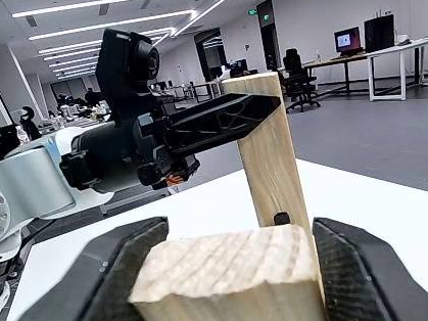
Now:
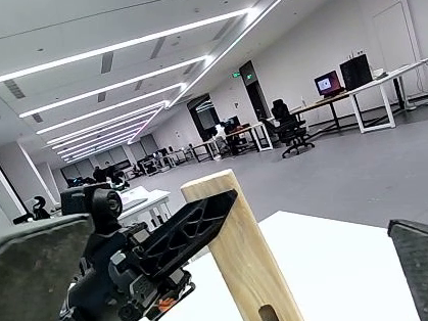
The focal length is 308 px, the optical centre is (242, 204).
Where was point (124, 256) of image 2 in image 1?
[151, 120]
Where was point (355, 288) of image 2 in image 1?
hidden
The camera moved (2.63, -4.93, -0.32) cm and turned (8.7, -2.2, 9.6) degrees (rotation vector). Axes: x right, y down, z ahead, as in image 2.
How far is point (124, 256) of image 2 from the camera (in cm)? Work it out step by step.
In image 1: (151, 120)
Lens distortion: small
Without the rotation = (151, 120) rotated by (-8.7, 2.2, -9.6) degrees = (157, 184)
Parallax in y = 184 - 256 = -72 px
Pixels from centre = 184 - 204 = -20 px
Depth = (focal length × move down - pixels from centre × move ahead) / parallax = (308 × (-4.93) - (-20) × (-0.32)) / (-72) = (-1518.44 - 6.4) / (-72) = -1524.84 / (-72) = 21.2 cm
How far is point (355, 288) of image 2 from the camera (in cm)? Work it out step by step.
In image 1: hidden, so can't triangulate
Estimated depth ≈ 47.0 cm
